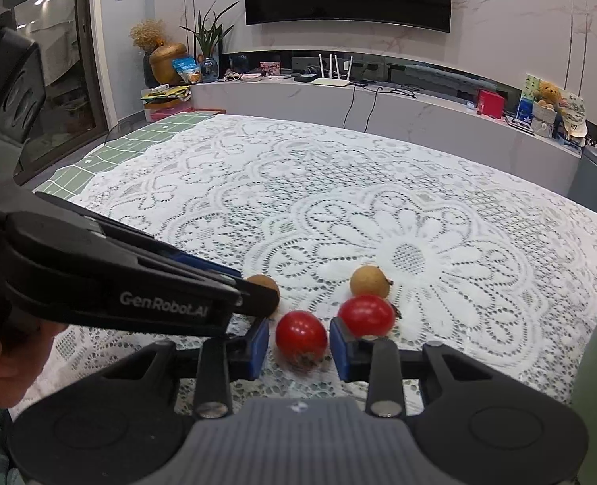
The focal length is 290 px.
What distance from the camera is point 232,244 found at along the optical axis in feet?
0.83

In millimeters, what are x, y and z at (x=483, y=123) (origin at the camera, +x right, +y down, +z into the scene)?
(879, -577, 1139)

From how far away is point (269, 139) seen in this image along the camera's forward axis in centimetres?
46.0

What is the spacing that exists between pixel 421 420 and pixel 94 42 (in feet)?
9.70

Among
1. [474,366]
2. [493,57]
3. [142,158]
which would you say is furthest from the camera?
[493,57]

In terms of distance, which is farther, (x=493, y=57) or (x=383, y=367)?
(x=493, y=57)

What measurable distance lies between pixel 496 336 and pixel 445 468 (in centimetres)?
18.1

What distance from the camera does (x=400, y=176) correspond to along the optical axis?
35.5cm

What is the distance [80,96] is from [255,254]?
2956 mm

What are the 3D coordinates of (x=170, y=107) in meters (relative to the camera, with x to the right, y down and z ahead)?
(-0.913, -0.973, 1.833)

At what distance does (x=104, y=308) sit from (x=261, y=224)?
0.21 meters

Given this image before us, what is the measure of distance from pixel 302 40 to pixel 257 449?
6.515 ft

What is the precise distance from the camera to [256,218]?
11.10 inches

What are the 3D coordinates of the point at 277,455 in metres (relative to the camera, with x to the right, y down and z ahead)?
(-0.004, 0.036, 0.041)

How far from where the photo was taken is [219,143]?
45.5cm

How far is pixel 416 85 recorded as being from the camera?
4.788 ft

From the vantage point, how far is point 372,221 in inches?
10.93

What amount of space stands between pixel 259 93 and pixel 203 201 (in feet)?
5.22

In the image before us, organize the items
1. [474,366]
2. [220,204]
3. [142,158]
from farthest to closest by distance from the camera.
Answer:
1. [142,158]
2. [220,204]
3. [474,366]

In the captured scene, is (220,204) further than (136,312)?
Yes

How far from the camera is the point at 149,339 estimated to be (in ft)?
0.58

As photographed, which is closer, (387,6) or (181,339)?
(181,339)

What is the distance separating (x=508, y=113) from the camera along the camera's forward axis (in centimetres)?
123.1
